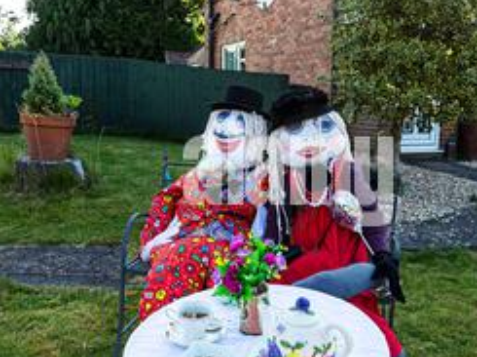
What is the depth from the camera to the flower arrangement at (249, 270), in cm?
197.3
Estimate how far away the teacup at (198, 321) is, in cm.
190.6
